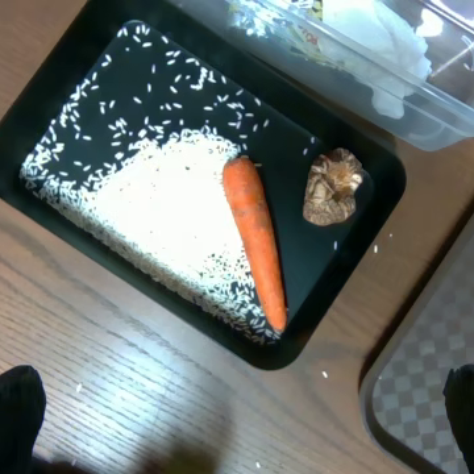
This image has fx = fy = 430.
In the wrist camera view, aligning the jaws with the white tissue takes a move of 4.6 inches right and 2.5 inches up.
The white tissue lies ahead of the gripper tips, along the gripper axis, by 11.7 inches.
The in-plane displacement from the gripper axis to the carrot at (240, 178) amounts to 0.2 inches left and 1.2 inches down.
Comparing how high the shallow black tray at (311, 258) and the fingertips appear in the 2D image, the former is higher.
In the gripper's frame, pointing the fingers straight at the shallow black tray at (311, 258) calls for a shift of 2.0 inches right and 3.8 inches down.
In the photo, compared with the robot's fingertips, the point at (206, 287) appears higher.
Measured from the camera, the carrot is 12.8 inches away.
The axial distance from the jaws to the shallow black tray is 9.2 inches.
